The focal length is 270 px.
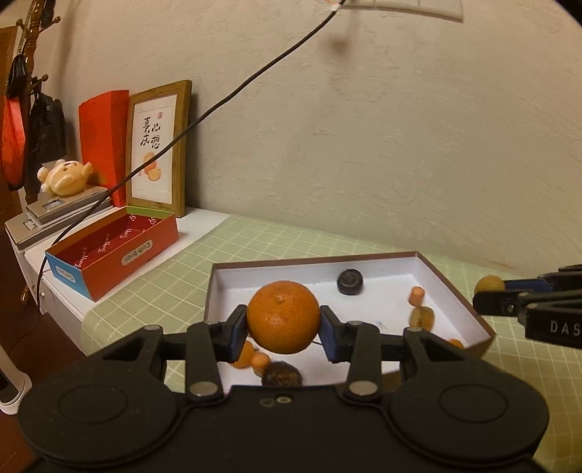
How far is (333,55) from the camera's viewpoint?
1.397 ft

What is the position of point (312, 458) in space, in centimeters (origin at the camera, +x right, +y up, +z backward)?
(0.5, -4.0, -4.0)

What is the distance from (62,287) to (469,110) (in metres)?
0.821

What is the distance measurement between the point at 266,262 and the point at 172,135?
17.08 inches

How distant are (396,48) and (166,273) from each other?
584mm

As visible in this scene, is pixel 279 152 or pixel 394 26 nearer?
pixel 394 26

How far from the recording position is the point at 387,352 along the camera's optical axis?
9.2 centimetres

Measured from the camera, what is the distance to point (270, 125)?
54.3cm

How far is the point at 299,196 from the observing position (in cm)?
58.6

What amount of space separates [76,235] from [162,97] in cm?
40.4

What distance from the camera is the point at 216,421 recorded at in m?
0.049

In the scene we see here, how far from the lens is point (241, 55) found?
492mm

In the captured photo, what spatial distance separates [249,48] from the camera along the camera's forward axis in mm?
478

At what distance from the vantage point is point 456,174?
0.429 m

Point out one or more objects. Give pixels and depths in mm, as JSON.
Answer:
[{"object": "mandarin", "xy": [283, 317], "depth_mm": 125}]

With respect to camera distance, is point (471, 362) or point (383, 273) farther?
point (383, 273)

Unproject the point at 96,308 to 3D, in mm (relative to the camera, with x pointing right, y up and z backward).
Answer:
(-284, -92, -329)

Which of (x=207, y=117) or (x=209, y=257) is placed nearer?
(x=209, y=257)
